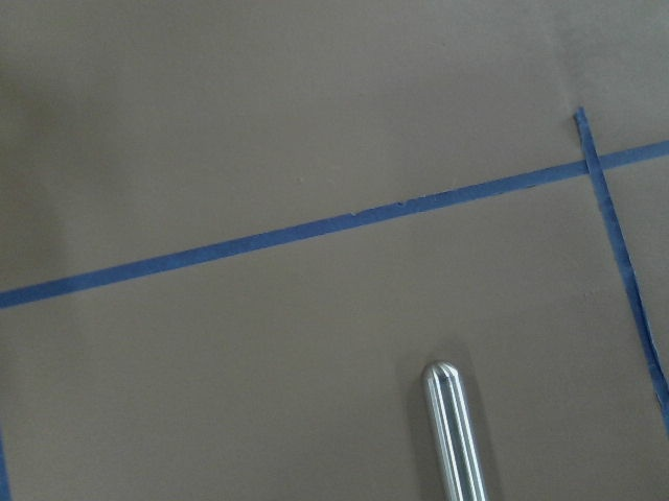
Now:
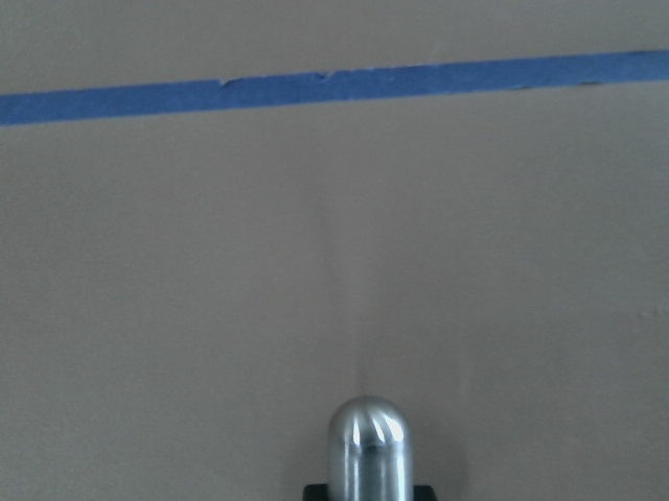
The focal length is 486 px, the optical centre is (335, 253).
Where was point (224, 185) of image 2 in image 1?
[362, 264]
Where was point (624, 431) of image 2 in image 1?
[588, 358]
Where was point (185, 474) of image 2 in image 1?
[366, 422]
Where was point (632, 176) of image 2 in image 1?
[561, 228]
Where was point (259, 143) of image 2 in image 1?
[376, 241]
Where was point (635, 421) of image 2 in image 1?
[592, 352]
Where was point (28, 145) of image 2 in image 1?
[261, 260]
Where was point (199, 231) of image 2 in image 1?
[353, 290]
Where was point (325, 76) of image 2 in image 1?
[403, 203]
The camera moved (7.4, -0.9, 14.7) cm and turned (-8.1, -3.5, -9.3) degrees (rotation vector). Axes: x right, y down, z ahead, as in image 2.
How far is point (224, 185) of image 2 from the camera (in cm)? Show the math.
Same point in image 1: (362, 264)
Lens distortion: small
Corrected for the turn = (362, 264) rotated by (8.1, 3.5, 9.3) degrees = (396, 202)
Parallax in x = 396 - 224 = 172 px
Pixels from centre = 396 - 335 = 61 px
Depth = (focal length * move right - pixels from centre * move ahead) / parallax = (486 * 7.4 - 61 * 14.7) / 172 = (3596.4 - 896.7) / 172 = 2699.7 / 172 = 15.7 cm
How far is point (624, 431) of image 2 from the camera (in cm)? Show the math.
Same point in image 1: (588, 358)
Lens distortion: small
Corrected for the turn = (588, 358) rotated by (8.1, 3.5, 9.3) degrees = (604, 332)
Parallax in y = 332 - 431 = -99 px
Pixels from centre = 332 - 253 = 79 px
Depth = (focal length * move down - pixels from centre * move ahead) / parallax = (486 * (-0.9) - 79 * 14.7) / (-99) = (-437.4 - 1161.3) / (-99) = -1598.7 / (-99) = 16.1 cm
